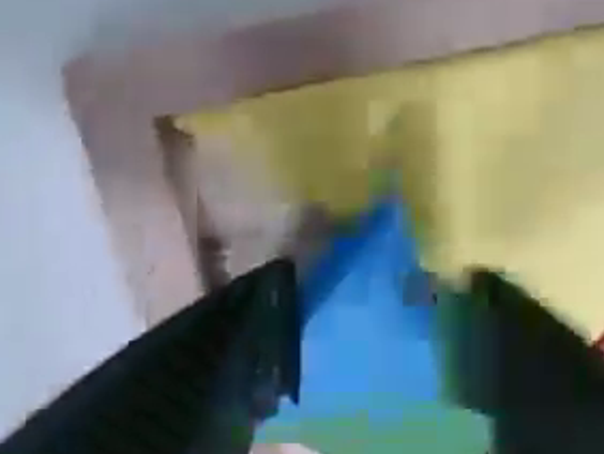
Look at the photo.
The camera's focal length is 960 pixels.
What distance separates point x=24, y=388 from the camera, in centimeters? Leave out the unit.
15.8
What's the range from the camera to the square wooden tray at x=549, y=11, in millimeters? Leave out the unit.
114
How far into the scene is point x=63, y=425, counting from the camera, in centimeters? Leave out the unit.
9.7
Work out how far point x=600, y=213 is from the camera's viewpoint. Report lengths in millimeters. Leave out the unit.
127
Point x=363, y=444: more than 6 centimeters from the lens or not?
yep
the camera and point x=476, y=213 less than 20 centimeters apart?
yep
